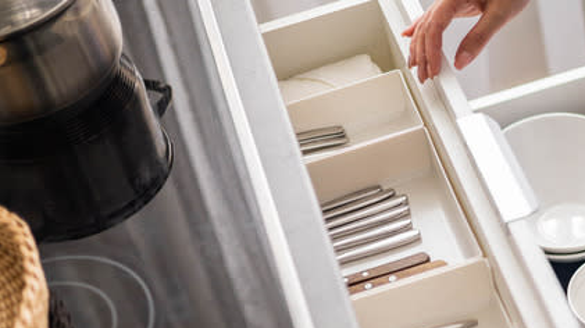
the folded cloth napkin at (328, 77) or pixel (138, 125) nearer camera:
pixel (138, 125)
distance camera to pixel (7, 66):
165 centimetres
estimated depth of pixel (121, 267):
161 centimetres
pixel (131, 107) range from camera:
178 centimetres
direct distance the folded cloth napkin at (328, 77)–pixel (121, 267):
68 centimetres
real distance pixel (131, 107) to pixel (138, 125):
3 centimetres
